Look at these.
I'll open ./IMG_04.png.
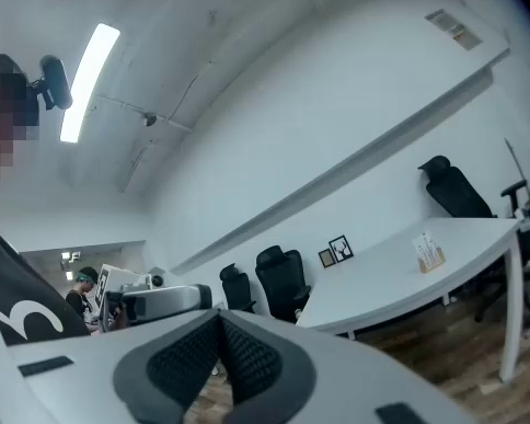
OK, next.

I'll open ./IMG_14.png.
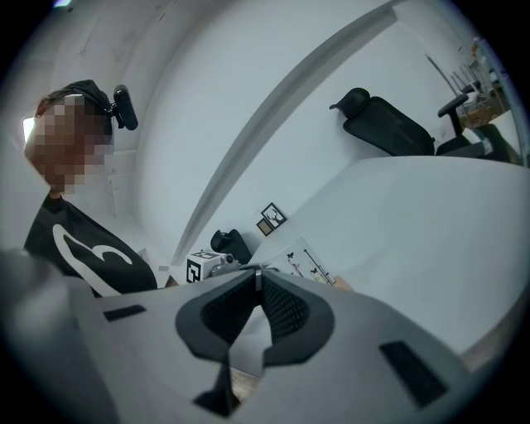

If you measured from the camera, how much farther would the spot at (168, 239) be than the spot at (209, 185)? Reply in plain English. Roughly 0.62 m farther from the camera.
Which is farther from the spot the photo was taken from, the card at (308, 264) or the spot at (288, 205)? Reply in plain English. The spot at (288, 205) sits farther back.
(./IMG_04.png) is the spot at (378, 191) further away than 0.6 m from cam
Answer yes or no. yes
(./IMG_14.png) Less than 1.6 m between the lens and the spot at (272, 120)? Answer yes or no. yes
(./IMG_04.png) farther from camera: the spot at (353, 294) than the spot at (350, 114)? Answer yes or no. no
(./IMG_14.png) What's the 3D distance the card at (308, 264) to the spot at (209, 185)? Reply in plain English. The distance is about 1.15 m.
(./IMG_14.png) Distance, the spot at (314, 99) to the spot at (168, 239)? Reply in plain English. Around 2.51 m, point to point.
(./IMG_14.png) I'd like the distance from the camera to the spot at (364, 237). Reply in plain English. Roughly 0.26 m from the viewpoint.
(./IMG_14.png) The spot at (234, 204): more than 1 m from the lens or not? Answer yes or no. yes
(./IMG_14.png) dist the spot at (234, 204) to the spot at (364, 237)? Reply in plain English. Best guess: 1.10 m.
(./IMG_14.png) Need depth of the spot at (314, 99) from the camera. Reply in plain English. The spot at (314, 99) sits about 0.67 m away.
